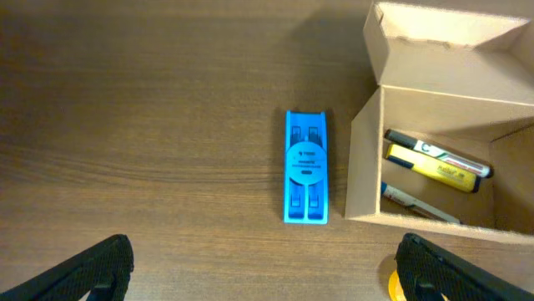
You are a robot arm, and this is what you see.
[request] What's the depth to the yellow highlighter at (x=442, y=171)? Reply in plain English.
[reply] Looking through the camera, the yellow highlighter at (x=442, y=171) is about 34.7 cm away.
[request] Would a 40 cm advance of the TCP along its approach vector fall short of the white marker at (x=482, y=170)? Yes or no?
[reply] No
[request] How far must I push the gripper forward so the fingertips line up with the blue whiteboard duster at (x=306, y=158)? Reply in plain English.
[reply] The blue whiteboard duster at (x=306, y=158) lies ahead of the gripper tips, along the gripper axis, by 23.1 cm.
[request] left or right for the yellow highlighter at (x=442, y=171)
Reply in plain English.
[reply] Measured against the claw, the yellow highlighter at (x=442, y=171) lies right.
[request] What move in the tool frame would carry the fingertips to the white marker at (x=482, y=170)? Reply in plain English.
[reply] Using the gripper's own axes, the move from the fingertips to the white marker at (x=482, y=170) is 27.7 cm to the right, 10.2 cm down and 22.9 cm forward.
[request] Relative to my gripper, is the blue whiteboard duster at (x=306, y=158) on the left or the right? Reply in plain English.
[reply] In the photo, the blue whiteboard duster at (x=306, y=158) is found to the right of the gripper.
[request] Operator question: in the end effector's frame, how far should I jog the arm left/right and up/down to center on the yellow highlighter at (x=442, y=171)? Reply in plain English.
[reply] To center the yellow highlighter at (x=442, y=171) on the tool axis, the gripper moves 22.6 cm to the right and 10.4 cm down.
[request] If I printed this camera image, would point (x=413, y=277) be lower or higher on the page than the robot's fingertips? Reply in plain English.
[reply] In the camera image, point (x=413, y=277) appears lower than the robot's fingertips.
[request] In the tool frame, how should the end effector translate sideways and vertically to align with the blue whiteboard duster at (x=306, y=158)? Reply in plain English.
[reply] The sideways and vertical offset from the gripper's axis to the blue whiteboard duster at (x=306, y=158) is 4.9 cm to the right and 8.5 cm down.
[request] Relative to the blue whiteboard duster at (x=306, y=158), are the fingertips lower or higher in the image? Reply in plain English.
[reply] The fingertips are lower in the image.
